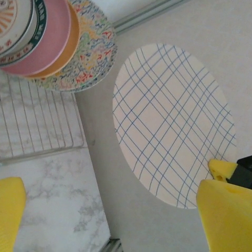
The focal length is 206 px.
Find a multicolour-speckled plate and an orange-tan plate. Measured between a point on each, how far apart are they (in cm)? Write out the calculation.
Multicolour-speckled plate: pixel (91, 58), depth ≈ 49.7 cm
Orange-tan plate: pixel (71, 42), depth ≈ 41.4 cm
Offset across the image ≈ 3.4 cm
Depth offset = 49.7 − 41.4 = 8.3 cm
Total distance = √(offset across the image² + depth offset²) = √(3.4² + 8.3²) = 9.0 cm
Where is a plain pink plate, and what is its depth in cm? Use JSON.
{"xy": [49, 44], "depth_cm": 38.6}
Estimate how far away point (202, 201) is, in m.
0.089
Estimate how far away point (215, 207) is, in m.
0.079
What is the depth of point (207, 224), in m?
0.086
